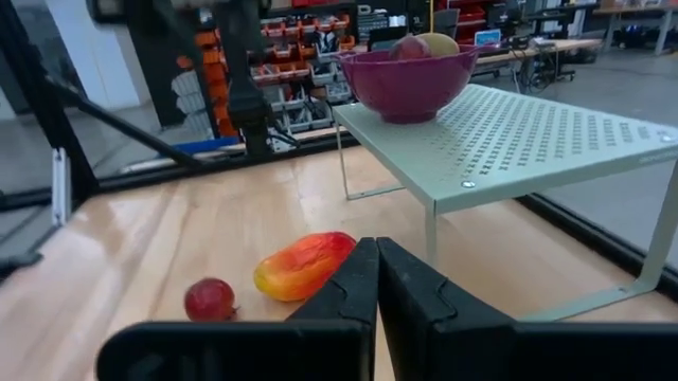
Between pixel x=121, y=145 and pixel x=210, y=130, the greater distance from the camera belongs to pixel x=121, y=145.
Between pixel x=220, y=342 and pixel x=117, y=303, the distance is 46.6 centimetres.
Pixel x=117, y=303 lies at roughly 40.6 centimetres from the camera.
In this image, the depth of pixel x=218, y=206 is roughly 60.5 centimetres.
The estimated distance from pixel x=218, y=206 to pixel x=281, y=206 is 11.9 centimetres.
